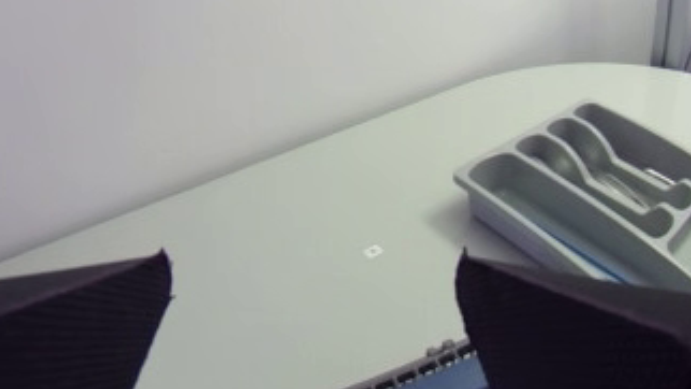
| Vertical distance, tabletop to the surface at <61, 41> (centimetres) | 26.6 |
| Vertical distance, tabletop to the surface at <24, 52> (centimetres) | 27.1 |
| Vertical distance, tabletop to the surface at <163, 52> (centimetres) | 20.5 |
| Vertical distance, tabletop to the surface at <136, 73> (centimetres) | 18.9 |
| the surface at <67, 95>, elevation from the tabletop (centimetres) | 19.5 |
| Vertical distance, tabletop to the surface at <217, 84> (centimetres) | 13.5 |
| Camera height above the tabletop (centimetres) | 38.6 |
